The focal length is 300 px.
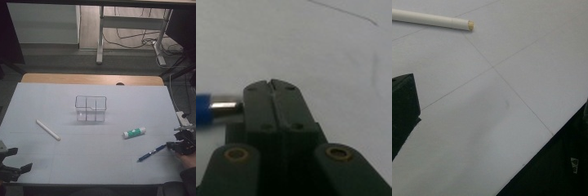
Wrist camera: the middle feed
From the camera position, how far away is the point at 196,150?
11.1 cm

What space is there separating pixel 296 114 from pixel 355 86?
45mm

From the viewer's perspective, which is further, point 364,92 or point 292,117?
point 364,92

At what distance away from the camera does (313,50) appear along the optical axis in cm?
12.2

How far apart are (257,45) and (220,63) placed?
1.7 centimetres

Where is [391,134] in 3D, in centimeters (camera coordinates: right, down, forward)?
(3.5, 1.3, 11.8)

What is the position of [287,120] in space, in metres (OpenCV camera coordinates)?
(-0.002, 0.006, 0.079)

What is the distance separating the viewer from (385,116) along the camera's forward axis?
11.9cm

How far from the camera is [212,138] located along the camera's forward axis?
112 mm

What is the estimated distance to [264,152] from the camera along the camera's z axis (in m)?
0.075

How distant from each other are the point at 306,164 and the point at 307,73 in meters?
0.051

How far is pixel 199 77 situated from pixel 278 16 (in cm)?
4.1

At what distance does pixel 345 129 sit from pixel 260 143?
51mm

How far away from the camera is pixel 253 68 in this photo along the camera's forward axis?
119 mm

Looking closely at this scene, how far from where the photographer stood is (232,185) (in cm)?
5.9

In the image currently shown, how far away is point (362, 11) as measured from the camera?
4.97 inches

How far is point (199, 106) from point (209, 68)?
17 mm

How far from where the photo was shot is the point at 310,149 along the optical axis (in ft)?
0.254

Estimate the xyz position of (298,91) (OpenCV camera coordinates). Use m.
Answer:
(0.001, -0.002, 0.100)
